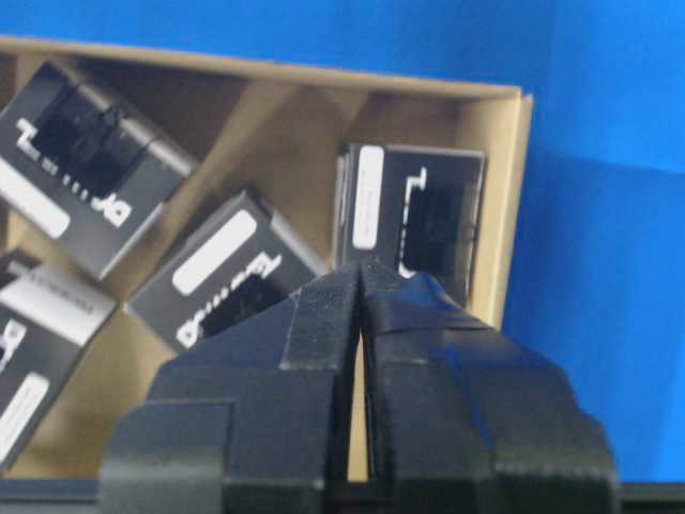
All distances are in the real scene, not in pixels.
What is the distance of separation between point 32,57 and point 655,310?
285mm

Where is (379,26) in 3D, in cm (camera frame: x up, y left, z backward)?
(9.8, -1.7, -28.2)

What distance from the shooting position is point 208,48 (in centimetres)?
27.9

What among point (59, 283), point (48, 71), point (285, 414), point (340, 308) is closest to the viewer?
point (285, 414)

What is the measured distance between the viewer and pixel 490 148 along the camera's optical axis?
24.7cm

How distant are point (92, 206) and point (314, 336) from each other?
15.8 cm

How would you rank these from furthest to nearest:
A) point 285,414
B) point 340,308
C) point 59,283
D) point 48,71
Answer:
point 59,283, point 48,71, point 340,308, point 285,414

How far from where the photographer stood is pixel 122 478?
77 millimetres

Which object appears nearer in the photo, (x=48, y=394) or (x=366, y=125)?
(x=48, y=394)

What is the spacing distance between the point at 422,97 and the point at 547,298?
105 millimetres

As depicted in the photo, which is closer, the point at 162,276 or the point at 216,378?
the point at 216,378

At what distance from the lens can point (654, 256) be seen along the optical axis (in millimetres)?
309

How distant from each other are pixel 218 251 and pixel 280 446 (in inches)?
6.67

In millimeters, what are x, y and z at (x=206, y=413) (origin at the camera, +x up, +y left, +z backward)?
(-17, 15, -79)

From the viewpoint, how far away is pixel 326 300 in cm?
12.1

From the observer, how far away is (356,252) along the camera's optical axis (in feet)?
0.819

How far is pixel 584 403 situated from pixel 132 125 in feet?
0.760

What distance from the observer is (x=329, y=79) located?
0.242 metres

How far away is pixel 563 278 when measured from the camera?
1.013 feet

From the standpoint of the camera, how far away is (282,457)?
78 millimetres

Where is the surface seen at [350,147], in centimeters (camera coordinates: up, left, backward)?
(4.2, -0.4, -24.5)

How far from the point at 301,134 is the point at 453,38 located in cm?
7.4

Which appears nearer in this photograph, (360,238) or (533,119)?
(360,238)
